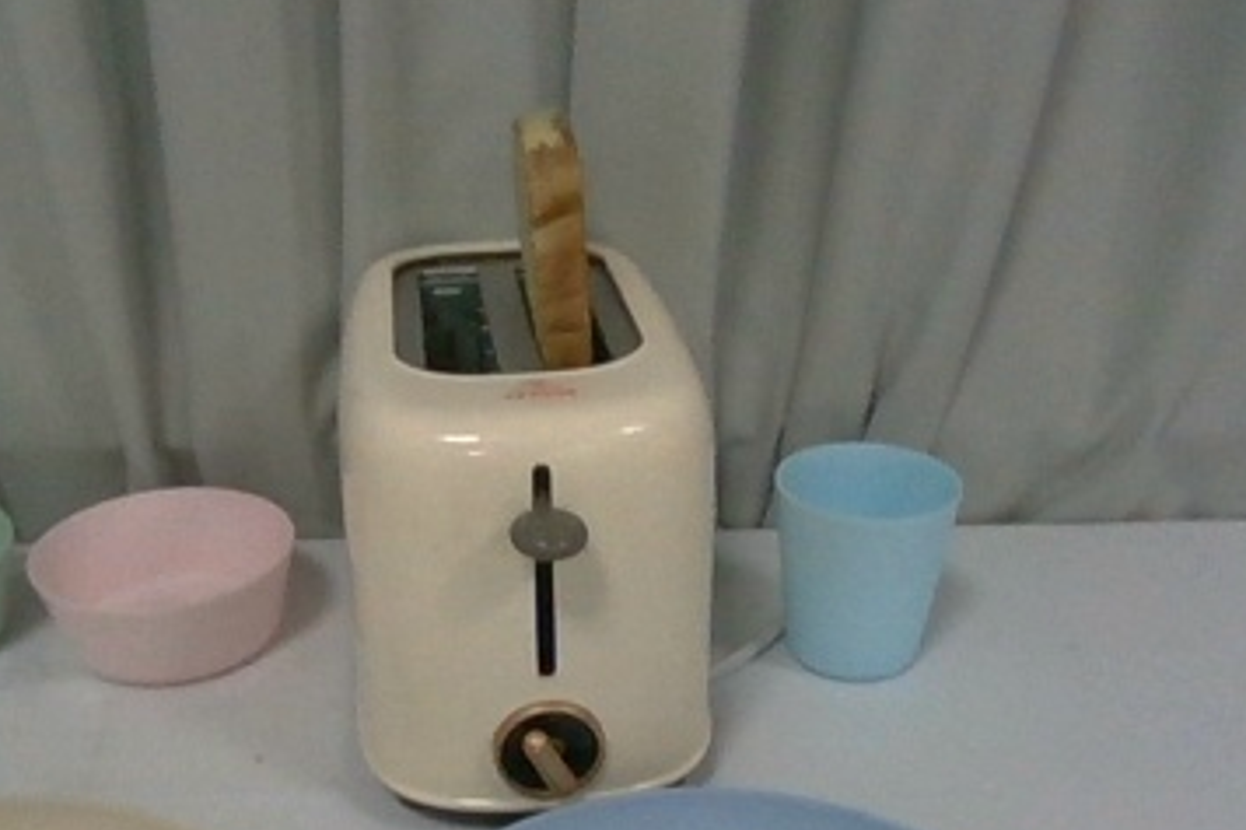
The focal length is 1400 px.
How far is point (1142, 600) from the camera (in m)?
0.662
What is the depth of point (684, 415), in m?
0.461
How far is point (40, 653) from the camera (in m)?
0.635
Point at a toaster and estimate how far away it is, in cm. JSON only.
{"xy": [530, 506], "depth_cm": 45.3}
